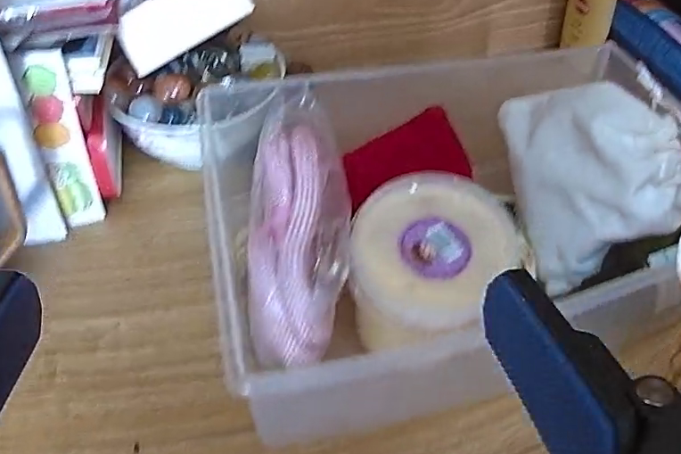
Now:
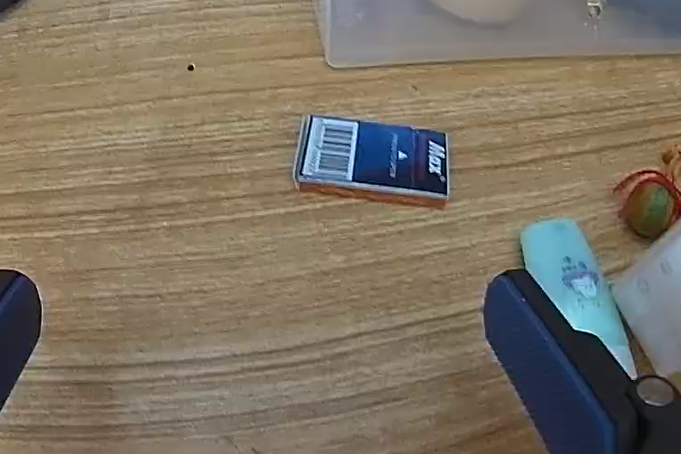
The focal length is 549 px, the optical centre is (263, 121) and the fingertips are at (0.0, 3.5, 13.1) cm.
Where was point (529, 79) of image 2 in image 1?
[460, 428]
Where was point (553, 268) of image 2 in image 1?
out of view
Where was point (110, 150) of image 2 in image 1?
out of view
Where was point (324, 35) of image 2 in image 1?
[256, 425]
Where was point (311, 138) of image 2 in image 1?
out of view
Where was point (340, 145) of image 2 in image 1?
out of view
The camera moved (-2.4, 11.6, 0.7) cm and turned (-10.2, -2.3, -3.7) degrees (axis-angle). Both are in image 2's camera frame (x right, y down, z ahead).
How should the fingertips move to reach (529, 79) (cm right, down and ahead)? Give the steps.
Match in image 1: (460, 428)
Lens distortion: too large to triangulate
Depth ≈ 20.4 cm
Right of the camera ≈ 10.8 cm
Down from the camera ≈ -1.7 cm
Offset = (right, down, depth) − fingertips = (10.8, -1.7, 20.4) − (0.0, 3.5, 13.1) = (10.8, -5.2, 7.3) cm
Between the fingers? no
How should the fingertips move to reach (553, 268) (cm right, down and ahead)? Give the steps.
Match in image 1: out of view, so can't triangulate
Depth ≈ 13.2 cm
Right of the camera ≈ 8.0 cm
Down from the camera ≈ 4.1 cm
Offset = (right, down, depth) − fingertips = (8.0, 4.1, 13.2) − (0.0, 3.5, 13.1) = (8.0, 0.6, 0.1) cm
Between the fingers? no
